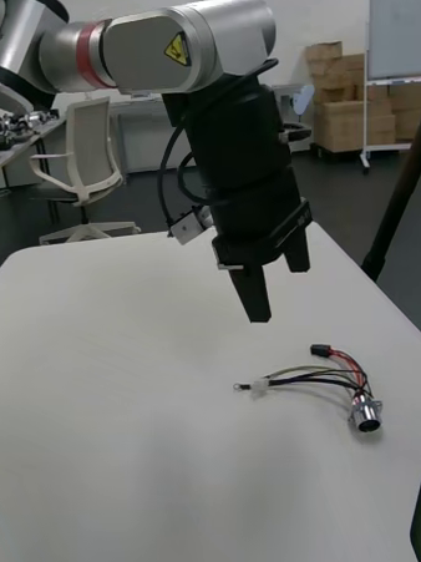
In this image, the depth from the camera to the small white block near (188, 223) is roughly 51.7 centimetres.
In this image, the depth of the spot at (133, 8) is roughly 443.2 centimetres.
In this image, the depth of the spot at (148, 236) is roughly 117.8 centimetres.
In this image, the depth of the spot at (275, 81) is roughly 470.7 centimetres.
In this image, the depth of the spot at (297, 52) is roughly 461.5 centimetres.
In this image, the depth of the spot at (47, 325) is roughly 80.0 centimetres.
